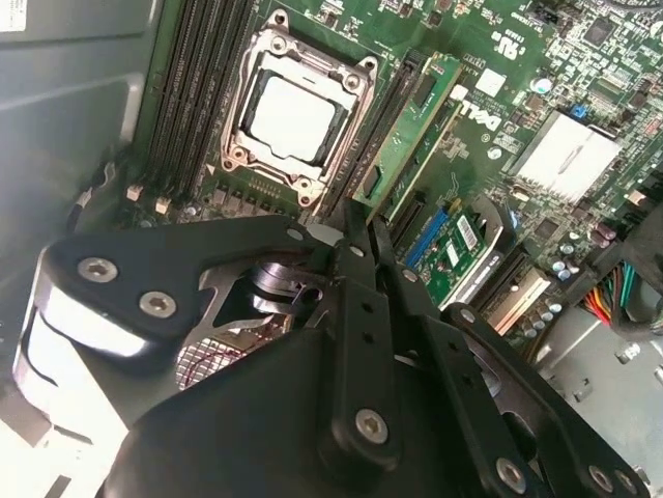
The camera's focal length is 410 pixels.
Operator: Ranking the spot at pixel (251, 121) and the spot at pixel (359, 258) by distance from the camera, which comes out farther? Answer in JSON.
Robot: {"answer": "spot at pixel (251, 121)"}
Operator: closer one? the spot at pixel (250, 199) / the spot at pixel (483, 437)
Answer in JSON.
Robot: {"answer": "spot at pixel (483, 437)"}
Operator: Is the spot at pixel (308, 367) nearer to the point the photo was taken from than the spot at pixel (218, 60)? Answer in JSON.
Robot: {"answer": true}
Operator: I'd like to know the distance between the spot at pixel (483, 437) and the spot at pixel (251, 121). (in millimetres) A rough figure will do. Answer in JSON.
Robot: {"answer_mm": 226}
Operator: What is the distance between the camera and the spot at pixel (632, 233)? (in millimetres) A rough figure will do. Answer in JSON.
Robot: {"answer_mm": 243}
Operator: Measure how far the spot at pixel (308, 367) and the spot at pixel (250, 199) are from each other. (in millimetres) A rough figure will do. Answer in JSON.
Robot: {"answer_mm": 214}
